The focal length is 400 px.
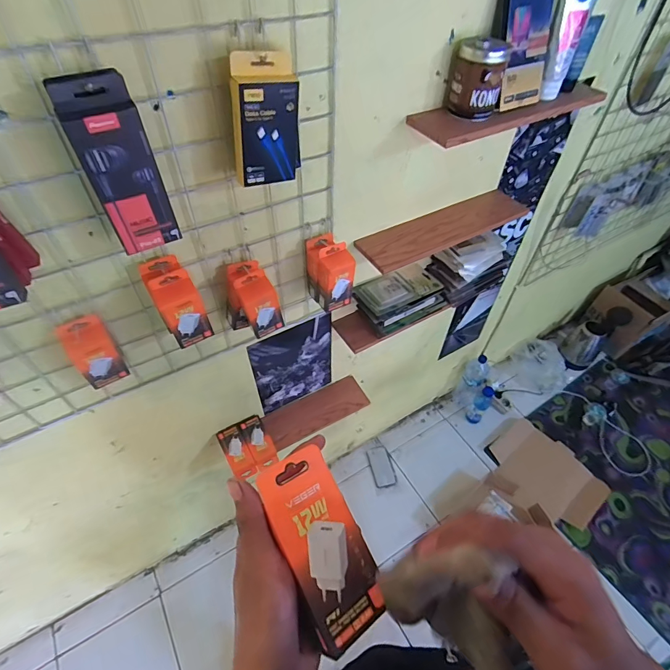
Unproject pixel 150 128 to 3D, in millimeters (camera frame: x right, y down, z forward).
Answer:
(-218, -246, 469)

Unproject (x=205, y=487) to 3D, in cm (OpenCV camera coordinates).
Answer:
(-34.7, 40.8, 106.1)

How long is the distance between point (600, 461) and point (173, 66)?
71.95 inches

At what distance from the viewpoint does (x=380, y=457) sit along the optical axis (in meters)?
1.517

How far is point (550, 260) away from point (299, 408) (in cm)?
97.3

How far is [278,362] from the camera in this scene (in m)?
0.902

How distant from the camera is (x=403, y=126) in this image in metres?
0.658

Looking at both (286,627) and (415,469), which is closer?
(286,627)

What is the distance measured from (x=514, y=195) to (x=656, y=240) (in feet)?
4.722

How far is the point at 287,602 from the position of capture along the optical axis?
0.253 metres

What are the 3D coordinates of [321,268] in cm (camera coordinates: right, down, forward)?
(-2.3, -11.5, 68.8)

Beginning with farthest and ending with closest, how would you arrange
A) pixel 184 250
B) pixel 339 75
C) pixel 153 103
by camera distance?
pixel 184 250
pixel 339 75
pixel 153 103

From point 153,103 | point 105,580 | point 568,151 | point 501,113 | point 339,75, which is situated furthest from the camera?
point 105,580

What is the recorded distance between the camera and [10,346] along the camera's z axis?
54.7cm

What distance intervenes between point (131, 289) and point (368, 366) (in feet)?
2.436

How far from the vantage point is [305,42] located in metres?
0.492

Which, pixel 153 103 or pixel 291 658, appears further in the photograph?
pixel 153 103

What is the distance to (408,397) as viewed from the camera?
5.019 ft

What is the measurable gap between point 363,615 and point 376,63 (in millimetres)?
641

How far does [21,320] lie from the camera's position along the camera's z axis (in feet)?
1.715

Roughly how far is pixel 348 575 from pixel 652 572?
1582mm

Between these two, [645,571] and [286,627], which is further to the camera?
[645,571]

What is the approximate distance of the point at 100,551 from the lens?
1024 millimetres
